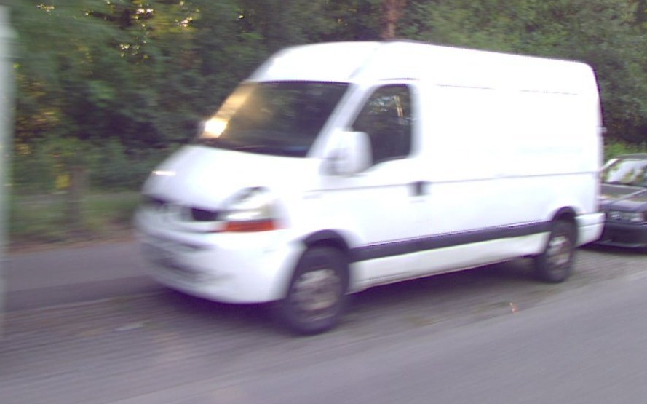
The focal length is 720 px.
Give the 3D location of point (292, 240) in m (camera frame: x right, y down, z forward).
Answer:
(-0.24, 0.28, 5.61)

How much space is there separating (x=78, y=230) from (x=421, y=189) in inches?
184

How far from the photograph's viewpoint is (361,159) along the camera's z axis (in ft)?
20.0

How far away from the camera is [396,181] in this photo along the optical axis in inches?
249

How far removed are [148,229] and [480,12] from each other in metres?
19.4

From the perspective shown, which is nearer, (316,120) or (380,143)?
(316,120)

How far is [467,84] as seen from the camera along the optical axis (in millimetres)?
6924

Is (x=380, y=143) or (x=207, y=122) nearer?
(x=380, y=143)

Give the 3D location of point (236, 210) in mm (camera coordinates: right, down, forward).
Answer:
(-682, 61, 5602)

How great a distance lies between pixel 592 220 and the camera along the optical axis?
8444mm

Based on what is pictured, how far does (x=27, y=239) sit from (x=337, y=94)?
181 inches

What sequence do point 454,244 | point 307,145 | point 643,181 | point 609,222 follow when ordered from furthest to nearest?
point 643,181
point 609,222
point 454,244
point 307,145

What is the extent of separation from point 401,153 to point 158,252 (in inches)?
87.7

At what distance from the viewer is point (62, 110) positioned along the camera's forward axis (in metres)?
18.0

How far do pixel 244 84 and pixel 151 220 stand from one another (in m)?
1.75

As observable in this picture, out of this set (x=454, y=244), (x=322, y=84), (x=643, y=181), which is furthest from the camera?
(x=643, y=181)

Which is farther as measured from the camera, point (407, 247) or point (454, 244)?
point (454, 244)

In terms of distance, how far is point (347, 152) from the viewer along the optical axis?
689 centimetres

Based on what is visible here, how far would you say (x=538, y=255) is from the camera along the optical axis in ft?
26.3

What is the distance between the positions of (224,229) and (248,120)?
4.36ft

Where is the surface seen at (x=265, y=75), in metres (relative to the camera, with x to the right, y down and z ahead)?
(-0.57, -1.19, 6.96)

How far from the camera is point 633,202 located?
10.2 m

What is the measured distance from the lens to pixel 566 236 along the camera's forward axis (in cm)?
824
